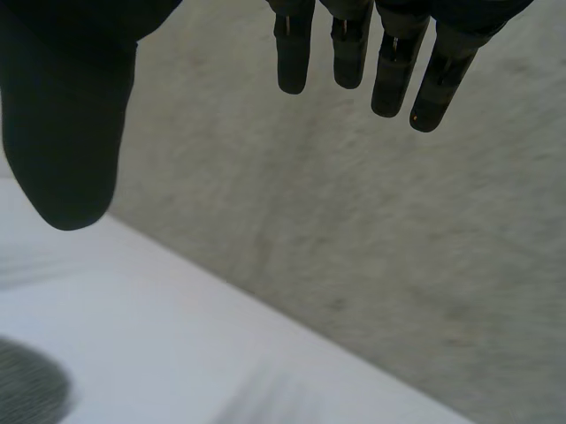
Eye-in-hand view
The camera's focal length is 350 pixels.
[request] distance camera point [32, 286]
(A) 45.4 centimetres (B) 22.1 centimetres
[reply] A
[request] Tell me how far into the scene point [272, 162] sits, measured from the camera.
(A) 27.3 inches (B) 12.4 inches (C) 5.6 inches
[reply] A
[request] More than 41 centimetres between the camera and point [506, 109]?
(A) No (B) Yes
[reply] B
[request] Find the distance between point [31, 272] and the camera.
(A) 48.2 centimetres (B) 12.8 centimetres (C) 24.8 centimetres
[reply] A
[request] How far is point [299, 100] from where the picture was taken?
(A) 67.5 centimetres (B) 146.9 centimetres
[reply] A
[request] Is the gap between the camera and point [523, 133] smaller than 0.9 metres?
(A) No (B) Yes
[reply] B
